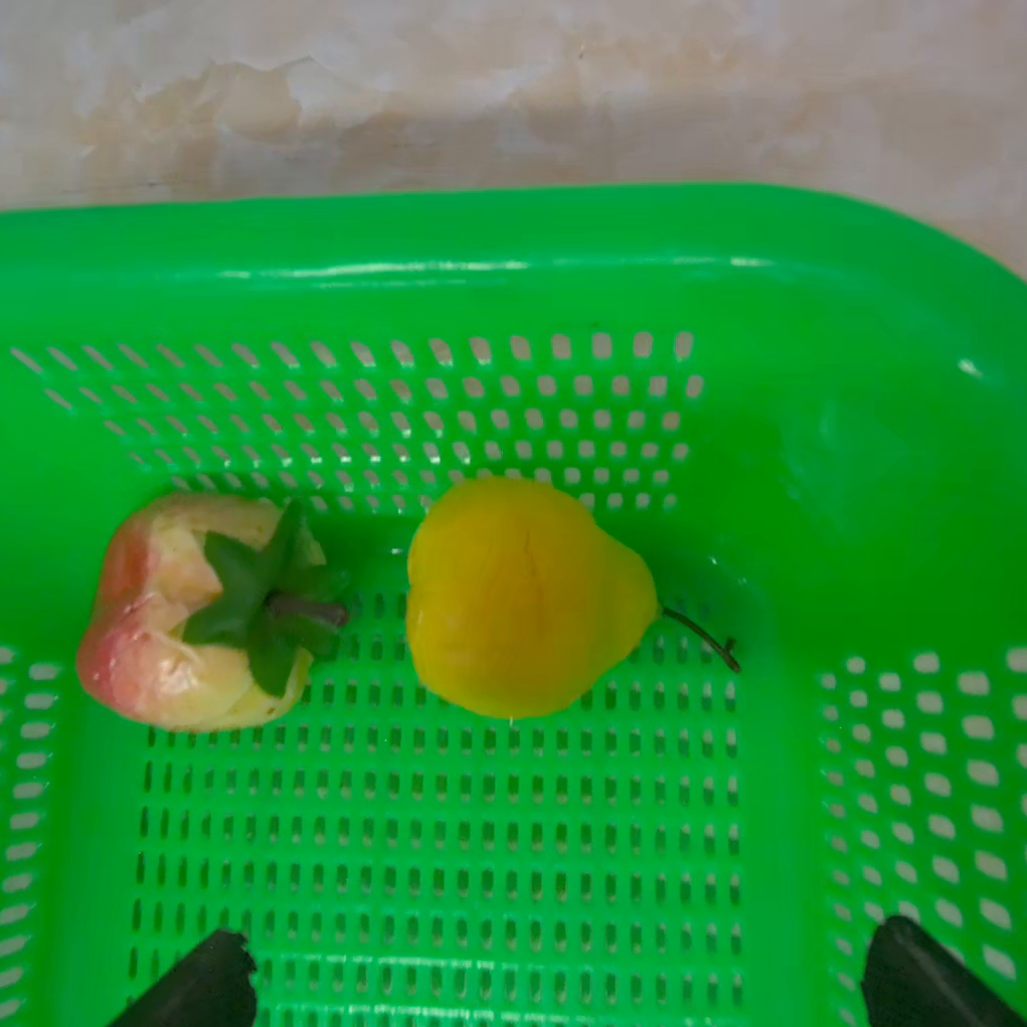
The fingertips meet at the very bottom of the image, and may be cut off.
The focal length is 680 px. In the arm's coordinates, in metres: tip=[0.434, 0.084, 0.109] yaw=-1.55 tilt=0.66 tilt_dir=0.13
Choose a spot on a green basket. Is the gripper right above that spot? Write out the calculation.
Green basket: pixel (561, 915)
Going straight down, the gripper lands at: (580, 837)
Offset right in the picture: about -0.005 m
Offset up in the picture: about -0.019 m
Picture right, in the arm's axes = (cos(yaw), sin(yaw)) = (cos(-1.55), sin(-1.55)) = (0.021, -1.000)
Picture up, in the arm's axes = (-sin(yaw), cos(yaw)) = (1.000, 0.021)
Move = offset right * picture right + offset up * picture up = -0.005 * (0.021, -1.000) + (-0.019) * (1.000, 0.021) = (-0.019, 0.005) m
Target = tip + move = (0.434, 0.084) + (-0.019, 0.005) = (0.415, 0.089) m
Distance to move = sqrt((-0.019)^2 + 0.005^2) = 0.01965 m
Lined up (within 0.02 m)? 0.01965 < 0.02, so yes
